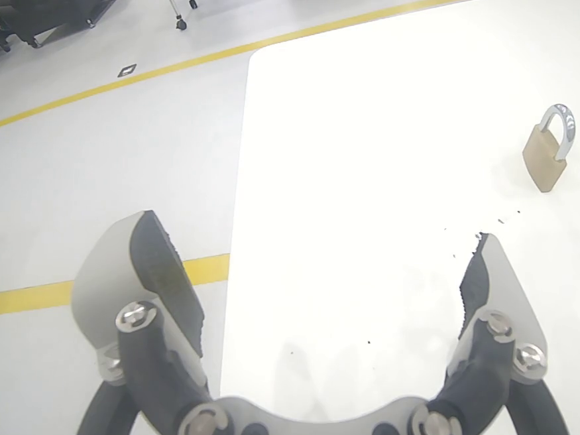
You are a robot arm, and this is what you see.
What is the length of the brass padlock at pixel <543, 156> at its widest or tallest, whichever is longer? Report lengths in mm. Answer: It comes to about 61 mm.
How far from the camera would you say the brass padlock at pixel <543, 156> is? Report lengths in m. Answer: Maybe 0.239 m.
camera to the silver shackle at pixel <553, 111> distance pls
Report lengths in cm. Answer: The silver shackle at pixel <553, 111> sits about 22.3 cm away.
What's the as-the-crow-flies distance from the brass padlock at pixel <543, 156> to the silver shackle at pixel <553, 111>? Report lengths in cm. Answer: That's roughly 3.4 cm.
